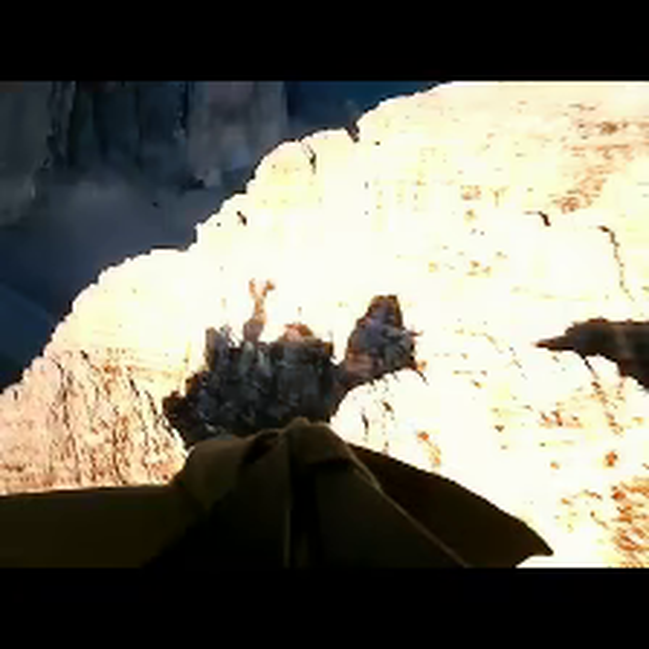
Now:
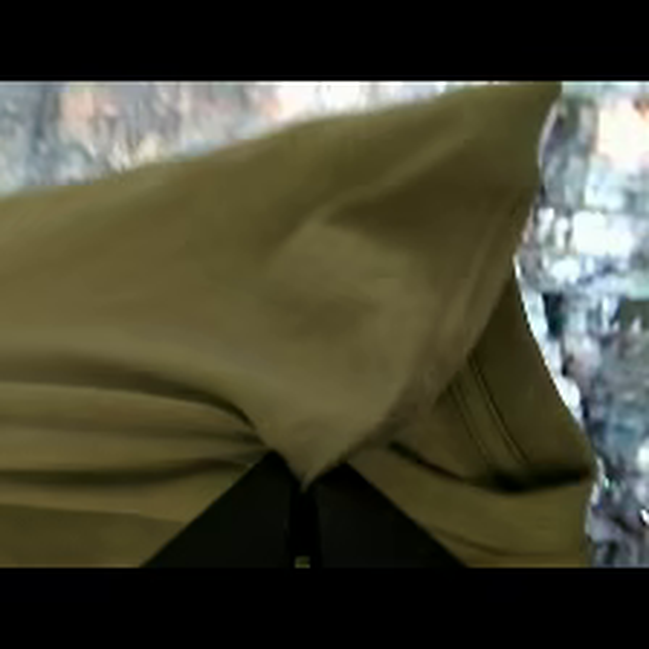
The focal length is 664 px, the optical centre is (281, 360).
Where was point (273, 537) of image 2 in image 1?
on the gripper
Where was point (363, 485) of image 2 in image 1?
on the gripper
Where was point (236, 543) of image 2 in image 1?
on the gripper
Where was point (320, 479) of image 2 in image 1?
on the gripper
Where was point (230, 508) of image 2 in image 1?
on the gripper
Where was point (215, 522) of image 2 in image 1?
on the gripper
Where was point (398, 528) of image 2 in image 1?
on the gripper
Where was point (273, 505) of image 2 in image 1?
on the gripper
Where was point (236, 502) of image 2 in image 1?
on the gripper
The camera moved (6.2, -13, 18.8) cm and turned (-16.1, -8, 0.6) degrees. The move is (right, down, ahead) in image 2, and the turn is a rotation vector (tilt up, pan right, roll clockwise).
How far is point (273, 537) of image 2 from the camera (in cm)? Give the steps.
Same point in image 1: it moves with the camera, so can't triangulate
Estimated depth ~ 11.3 cm
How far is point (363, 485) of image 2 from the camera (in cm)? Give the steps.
Same point in image 1: it moves with the camera, so can't triangulate
Estimated depth ~ 13.4 cm
